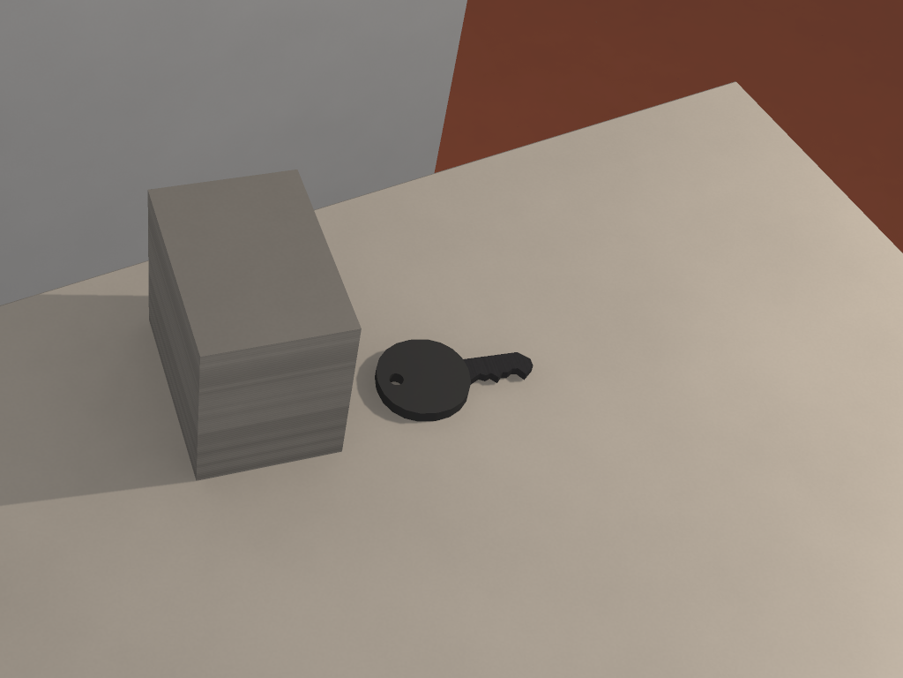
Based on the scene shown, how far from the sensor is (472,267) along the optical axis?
44.1cm

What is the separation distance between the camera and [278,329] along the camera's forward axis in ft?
1.15

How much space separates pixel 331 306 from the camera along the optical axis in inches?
14.04

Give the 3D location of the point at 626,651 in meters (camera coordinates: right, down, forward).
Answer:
(0.043, 0.076, 0.366)

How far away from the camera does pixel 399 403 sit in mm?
400

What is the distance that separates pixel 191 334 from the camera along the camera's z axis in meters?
0.35

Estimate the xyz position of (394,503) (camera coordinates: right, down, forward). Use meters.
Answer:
(-0.015, 0.042, 0.383)

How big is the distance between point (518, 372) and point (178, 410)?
0.310 feet

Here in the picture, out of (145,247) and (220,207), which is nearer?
(220,207)

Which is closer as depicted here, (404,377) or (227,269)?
(227,269)

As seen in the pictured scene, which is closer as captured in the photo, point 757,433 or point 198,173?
point 757,433

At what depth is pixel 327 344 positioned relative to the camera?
35.4 centimetres

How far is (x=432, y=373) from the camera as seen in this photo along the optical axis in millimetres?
408

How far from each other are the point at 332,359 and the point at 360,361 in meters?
0.05

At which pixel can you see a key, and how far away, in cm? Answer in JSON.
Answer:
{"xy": [436, 377], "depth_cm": 40.7}

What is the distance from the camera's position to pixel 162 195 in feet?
1.22

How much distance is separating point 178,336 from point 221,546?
0.05 metres
